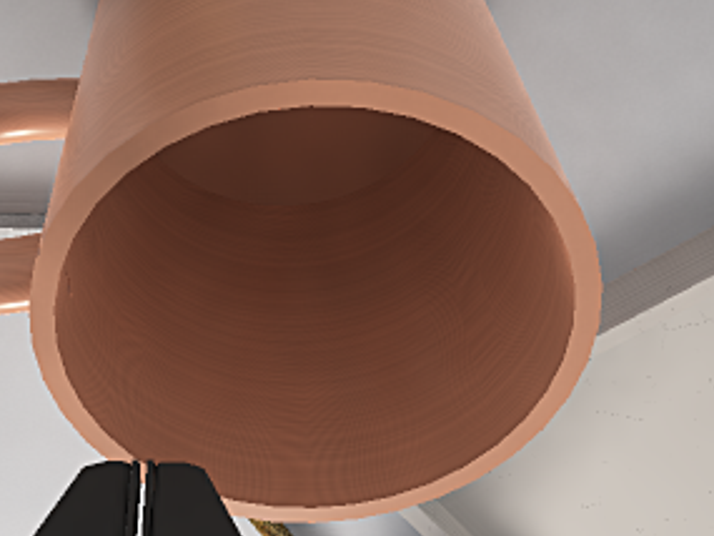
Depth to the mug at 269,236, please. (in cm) 19.9 centimetres
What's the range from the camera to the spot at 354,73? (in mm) 113 millimetres
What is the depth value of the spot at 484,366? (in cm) 15.5 centimetres
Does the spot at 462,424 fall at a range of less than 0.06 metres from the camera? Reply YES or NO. NO
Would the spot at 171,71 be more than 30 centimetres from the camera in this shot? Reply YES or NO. NO
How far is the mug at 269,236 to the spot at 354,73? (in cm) 8.9 centimetres
